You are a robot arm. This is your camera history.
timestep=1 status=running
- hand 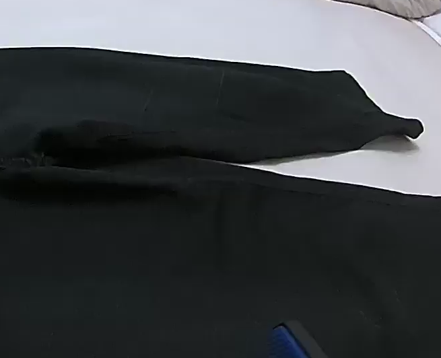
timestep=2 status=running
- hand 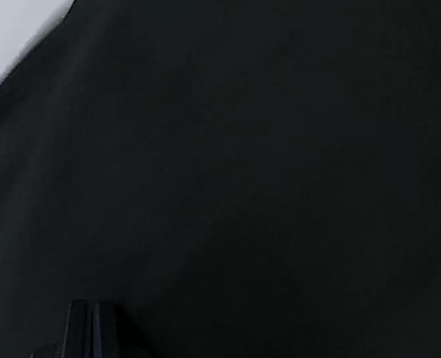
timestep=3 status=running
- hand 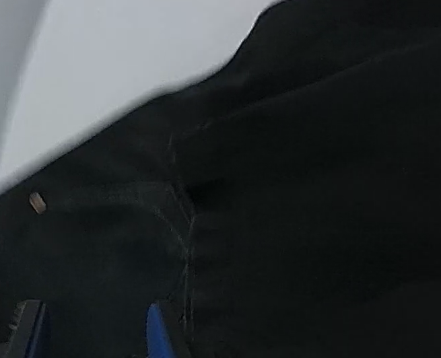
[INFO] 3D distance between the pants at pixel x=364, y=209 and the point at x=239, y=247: 7.3 centimeters
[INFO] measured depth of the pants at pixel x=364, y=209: 20.4 centimeters
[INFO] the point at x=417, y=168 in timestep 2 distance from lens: 8.9 centimeters
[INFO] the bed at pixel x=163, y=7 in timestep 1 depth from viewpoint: 71.5 centimeters
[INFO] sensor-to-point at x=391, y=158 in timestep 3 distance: 20.7 centimeters
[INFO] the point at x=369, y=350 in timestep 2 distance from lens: 8.7 centimeters
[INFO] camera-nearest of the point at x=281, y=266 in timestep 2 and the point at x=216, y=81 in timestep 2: the point at x=281, y=266 in timestep 2
